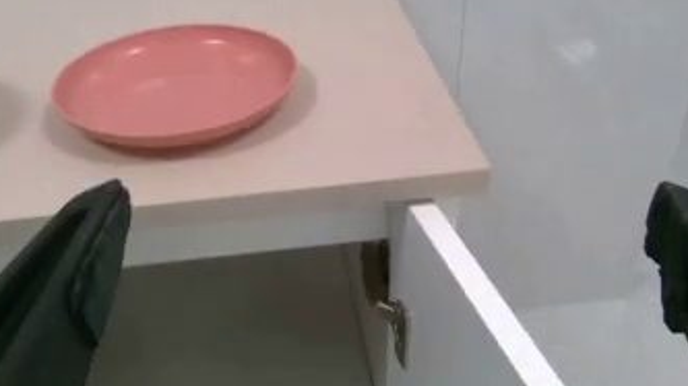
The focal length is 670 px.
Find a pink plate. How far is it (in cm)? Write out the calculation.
Pixel: (176, 85)
Opposite edges: (54, 86), (290, 86)
Span in pixels = 290 - 54 = 236 px
Physical span ≈ 16.2 cm
Depth = focal length · physical span / span in pixels = 670 · 16.2 / 236 = 46.0 cm
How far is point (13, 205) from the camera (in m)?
0.383
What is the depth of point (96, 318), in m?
0.105
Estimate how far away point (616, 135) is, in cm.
115.0
